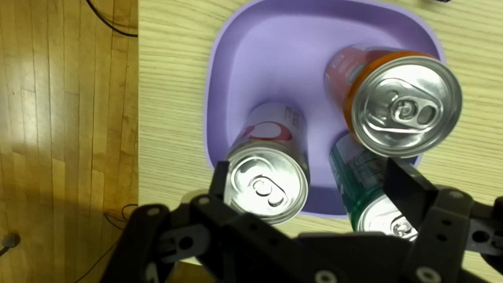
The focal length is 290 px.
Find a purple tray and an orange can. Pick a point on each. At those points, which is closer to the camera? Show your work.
Purple tray: pixel (281, 36), depth ≈ 24.0 cm
Orange can: pixel (393, 89), depth ≈ 14.5 cm
Comparison: 14.5 < 24.0
Closer to the camera: orange can
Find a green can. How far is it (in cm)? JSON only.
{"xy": [358, 166], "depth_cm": 19.9}
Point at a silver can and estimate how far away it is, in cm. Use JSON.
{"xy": [283, 179], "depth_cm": 16.0}
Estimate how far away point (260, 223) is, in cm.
9.1
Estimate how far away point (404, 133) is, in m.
0.15
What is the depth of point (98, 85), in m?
1.07
